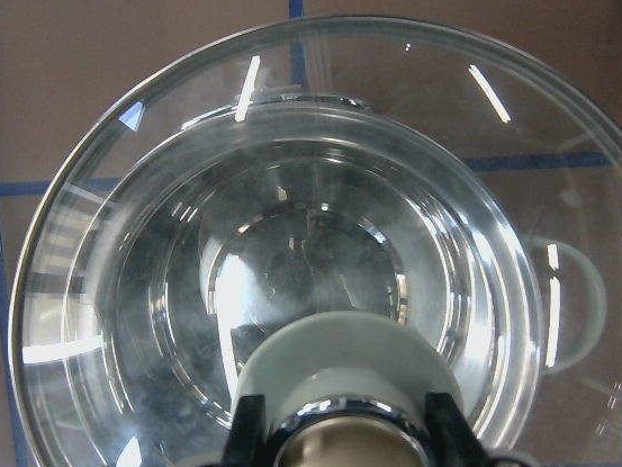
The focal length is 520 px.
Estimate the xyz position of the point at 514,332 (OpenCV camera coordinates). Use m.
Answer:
(0.099, 0.048, 0.253)

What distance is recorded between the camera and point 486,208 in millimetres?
245

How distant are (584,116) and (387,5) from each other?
0.674 feet

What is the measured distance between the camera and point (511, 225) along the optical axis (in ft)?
0.79

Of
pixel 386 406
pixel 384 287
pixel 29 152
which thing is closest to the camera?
pixel 386 406

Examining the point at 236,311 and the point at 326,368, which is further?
the point at 236,311

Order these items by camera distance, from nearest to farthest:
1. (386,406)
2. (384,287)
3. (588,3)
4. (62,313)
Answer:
(386,406) → (62,313) → (384,287) → (588,3)

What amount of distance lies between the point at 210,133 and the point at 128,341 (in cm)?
10.9

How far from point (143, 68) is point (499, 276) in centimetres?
28.0

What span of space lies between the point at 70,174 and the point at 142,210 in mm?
42

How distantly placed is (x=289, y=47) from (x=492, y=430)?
0.20 m

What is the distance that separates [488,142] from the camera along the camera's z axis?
354mm

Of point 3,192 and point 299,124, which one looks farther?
point 3,192

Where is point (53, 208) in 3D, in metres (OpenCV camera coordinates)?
(-0.097, -0.009, 0.194)

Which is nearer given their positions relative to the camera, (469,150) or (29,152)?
(469,150)

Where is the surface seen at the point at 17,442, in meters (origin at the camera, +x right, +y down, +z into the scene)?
(-0.237, 0.169, 0.419)

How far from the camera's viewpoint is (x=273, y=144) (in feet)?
0.79

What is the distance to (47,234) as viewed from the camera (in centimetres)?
19.9

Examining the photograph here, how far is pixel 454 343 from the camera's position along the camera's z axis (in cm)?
29.3

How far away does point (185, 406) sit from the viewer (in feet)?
0.89

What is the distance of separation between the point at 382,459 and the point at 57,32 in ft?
1.22

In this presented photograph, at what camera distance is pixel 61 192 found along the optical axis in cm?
19.3

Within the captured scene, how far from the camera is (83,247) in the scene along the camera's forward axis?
0.706ft
